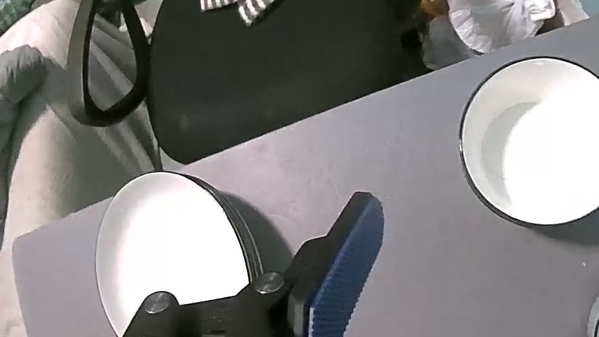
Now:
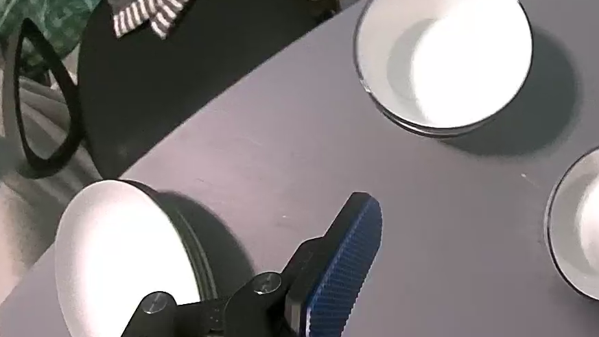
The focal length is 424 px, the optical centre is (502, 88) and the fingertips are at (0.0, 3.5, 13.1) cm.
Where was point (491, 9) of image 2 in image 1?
[593, 108]
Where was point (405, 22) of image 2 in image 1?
[510, 101]
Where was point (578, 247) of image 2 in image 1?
out of view
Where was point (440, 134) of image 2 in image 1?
[518, 222]
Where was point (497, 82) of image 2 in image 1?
[586, 189]
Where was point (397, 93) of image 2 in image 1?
[488, 169]
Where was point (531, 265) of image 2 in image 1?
out of view
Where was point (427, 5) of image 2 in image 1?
[534, 90]
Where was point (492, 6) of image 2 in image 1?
[594, 105]
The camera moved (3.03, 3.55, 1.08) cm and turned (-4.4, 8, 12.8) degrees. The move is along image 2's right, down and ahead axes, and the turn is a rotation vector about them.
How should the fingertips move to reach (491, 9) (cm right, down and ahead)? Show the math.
Match in image 1: (593, 108)
Lens distortion: small
Without the rotation = (593, 108) rotated by (4.4, -8, -12.8) degrees = (532, 62)
Shift in y = 62 - 9 = 53 px
Pixels from centre = 62 - 88 = -26 px
Depth = (focal length × move down - pixels from centre × move ahead) / shift = (424 × 3.55 - (-26) × 1.08) / 53 = (1505.2 - (-28.08)) / 53 = 1533.28 / 53 = 28.9 cm
Right of the camera = (x - centre x) × depth / focal length = (491 - 502) × 28.9 / 424 = -0.7 cm
Down from the camera = (y - centre y) × depth / focal length = (9 - 88) × 28.9 / 424 = -5.4 cm
From the fingertips = (right, down, depth) - fingertips = (-0.7, -5.4, 28.9) - (0.0, 3.5, 13.1) = (-0.7, -8.9, 15.8) cm
Would the fingertips close on that exact spot? no
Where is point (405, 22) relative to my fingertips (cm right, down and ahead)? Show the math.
Match in image 1: (510, 101)
Lens distortion: small
Without the rotation = (510, 101) rotated by (4.4, -8, -12.8) degrees = (450, 73)
Shift in y = 73 - 22 = 51 px
Pixels from centre = 73 - 88 = -15 px
Depth = (focal length × move down - pixels from centre × move ahead) / shift = (424 × 3.55 - (-15) × 1.08) / 51 = (1505.2 - (-16.2)) / 51 = 1521.4 / 51 = 29.8 cm
Right of the camera ≈ -7.0 cm
Down from the camera ≈ -4.8 cm
From the fingertips = (right, down, depth) - fingertips = (-7.0, -4.8, 29.8) - (0.0, 3.5, 13.1) = (-7.0, -8.3, 16.7) cm
Would the fingertips close on that exact spot? no
